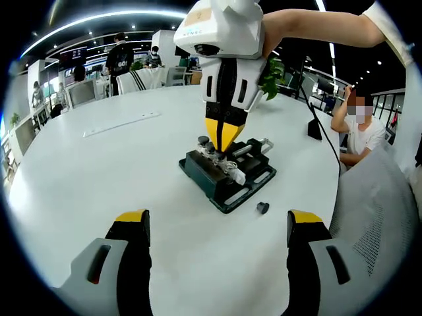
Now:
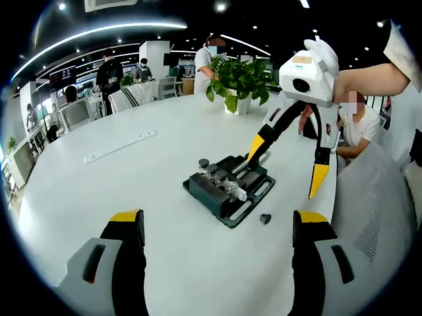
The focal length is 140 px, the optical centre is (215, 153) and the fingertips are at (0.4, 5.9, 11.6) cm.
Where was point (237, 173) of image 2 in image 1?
[237, 157]
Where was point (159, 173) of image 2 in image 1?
[156, 151]
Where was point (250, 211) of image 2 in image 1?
[247, 198]
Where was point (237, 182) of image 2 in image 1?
[236, 163]
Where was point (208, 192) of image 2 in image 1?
[205, 170]
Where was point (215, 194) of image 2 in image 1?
[211, 173]
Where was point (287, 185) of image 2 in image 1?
[288, 177]
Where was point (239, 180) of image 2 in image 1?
[238, 163]
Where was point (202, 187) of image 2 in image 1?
[198, 165]
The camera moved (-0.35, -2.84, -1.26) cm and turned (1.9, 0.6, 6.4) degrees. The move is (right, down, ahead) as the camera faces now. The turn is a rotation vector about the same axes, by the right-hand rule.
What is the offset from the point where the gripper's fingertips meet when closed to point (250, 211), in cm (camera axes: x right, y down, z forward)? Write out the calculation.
Same point in image 1: (247, 198)
Lens distortion: too large to triangulate
Estimated depth ≈ 22.3 cm
Right of the camera ≈ 6.1 cm
Down from the camera ≈ 10.2 cm
Offset = (right, down, depth) − fingertips = (6.1, 10.2, 22.3) − (0.4, 5.9, 11.6) = (5.7, 4.3, 10.7) cm
Between the fingers? no
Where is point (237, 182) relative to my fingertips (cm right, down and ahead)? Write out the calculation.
Same point in image 1: (236, 163)
Lens distortion: small
With the camera's turn undone = (236, 163) rotated by (-1.9, -0.6, -6.4) degrees = (236, 165)
Parallax in y = 165 − 182 = -17 px
Pixels from centre = 165 − 153 = 12 px
Depth = (focal length × move down − pixels from centre × move ahead) / parallax = (140 × (-2.84) − 12 × (-1.26)) / (-17) = (-397.6 − (-15.12)) / (-17) = -382.48 / (-17) = 22.5 cm
Right of the camera ≈ 3.6 cm
Down from the camera ≈ 4.9 cm
Offset = (right, down, depth) − fingertips = (3.6, 4.9, 22.5) − (0.4, 5.9, 11.6) = (3.2, -1.0, 10.9) cm
Between the fingers? no
